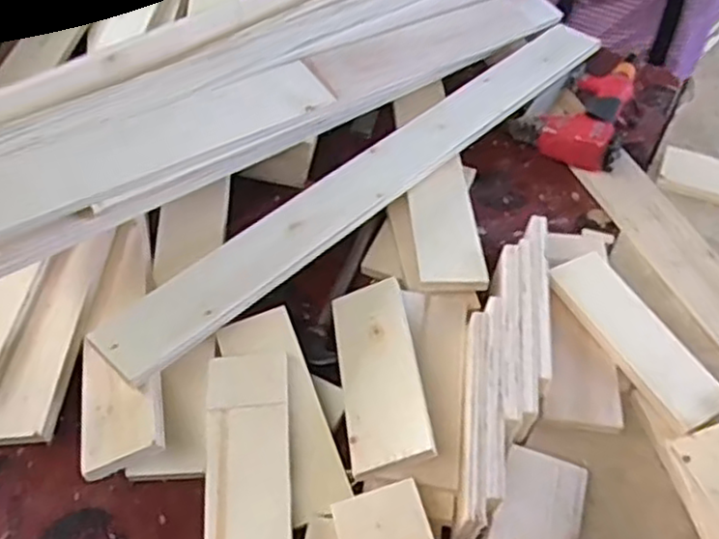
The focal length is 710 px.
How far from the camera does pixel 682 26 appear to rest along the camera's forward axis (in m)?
1.23

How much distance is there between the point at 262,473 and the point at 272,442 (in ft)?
0.09

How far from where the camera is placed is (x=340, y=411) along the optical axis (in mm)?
637

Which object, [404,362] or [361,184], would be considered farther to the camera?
[361,184]

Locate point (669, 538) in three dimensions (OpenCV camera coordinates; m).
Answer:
(0.261, 0.227, 0.596)

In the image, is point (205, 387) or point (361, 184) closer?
point (205, 387)

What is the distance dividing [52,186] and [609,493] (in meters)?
0.55

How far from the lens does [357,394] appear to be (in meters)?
0.63

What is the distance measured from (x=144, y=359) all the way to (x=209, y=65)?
31.4 cm

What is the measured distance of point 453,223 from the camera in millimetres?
766

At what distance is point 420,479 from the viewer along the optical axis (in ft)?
1.96

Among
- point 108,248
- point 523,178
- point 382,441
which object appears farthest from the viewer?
point 523,178

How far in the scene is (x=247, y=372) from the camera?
2.082 ft

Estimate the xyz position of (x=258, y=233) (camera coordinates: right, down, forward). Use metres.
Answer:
(-0.102, -0.037, 0.715)

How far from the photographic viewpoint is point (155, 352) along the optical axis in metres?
0.62

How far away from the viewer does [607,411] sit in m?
0.64

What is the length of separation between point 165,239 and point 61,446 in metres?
0.23

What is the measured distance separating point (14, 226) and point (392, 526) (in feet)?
1.26

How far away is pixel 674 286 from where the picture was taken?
773 mm

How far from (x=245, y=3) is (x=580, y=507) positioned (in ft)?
2.22

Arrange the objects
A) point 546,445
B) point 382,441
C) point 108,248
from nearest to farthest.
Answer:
point 382,441, point 546,445, point 108,248

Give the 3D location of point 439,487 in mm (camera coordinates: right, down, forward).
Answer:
(67, 183, 595)

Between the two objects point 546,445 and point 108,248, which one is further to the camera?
point 108,248
